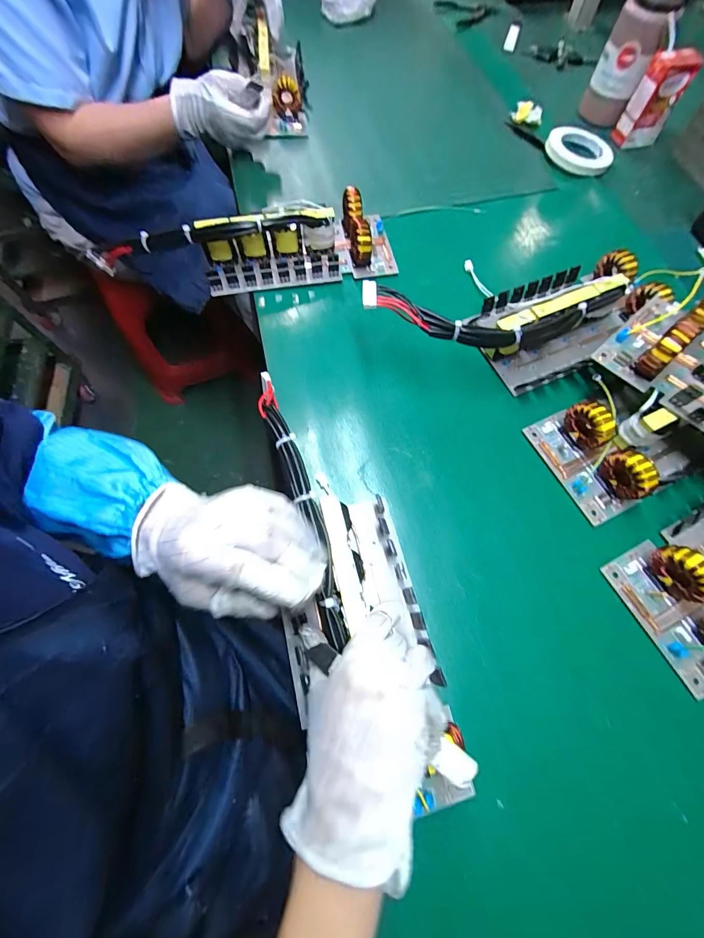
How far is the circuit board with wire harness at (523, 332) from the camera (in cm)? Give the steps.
Edges: (362, 304), (637, 273)
True size ≈ 33.3 cm
Apparent size = √((637 − 362)² + (304 − 273)²) = 277 px
Focal length ≈ 360 px
Depth = focal length × true size / apparent size = 360 × 33.3 / 277 = 43.3 cm
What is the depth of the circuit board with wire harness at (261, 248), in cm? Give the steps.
Edges: (108, 276), (381, 217)
True size ≈ 37.6 cm
Apparent size = √((381 − 108)² + (276 − 217)²) = 279 px
Depth = focal length × true size / apparent size = 360 × 37.6 / 279 = 48.5 cm
